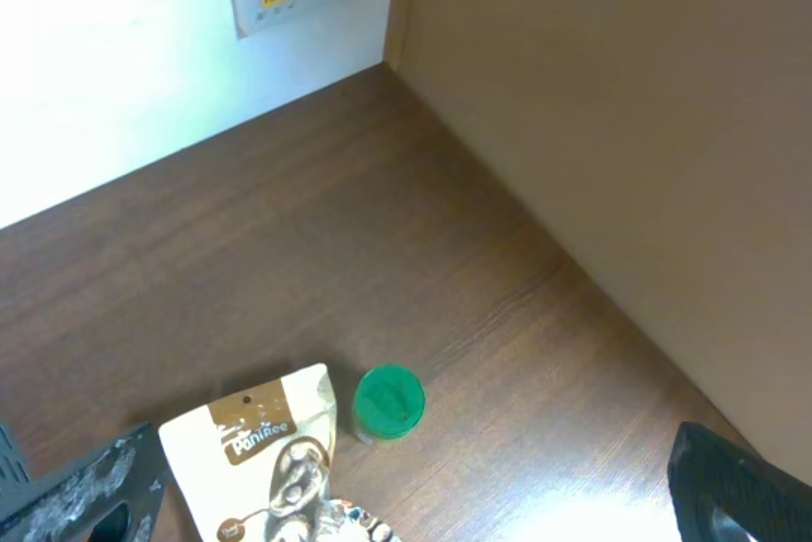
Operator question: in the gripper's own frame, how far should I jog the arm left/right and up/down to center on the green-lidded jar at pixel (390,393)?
Shift 31 millimetres to the left and 221 millimetres down.
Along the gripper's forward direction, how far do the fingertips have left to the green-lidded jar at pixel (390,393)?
Around 292 millimetres to go.
